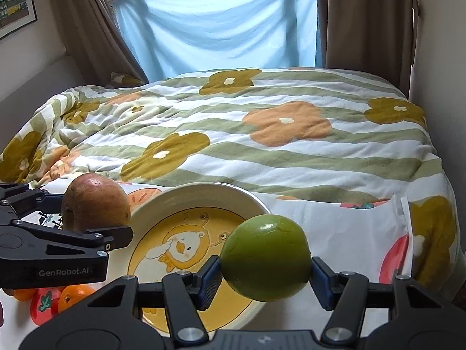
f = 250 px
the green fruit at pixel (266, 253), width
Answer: Around 1.9 in
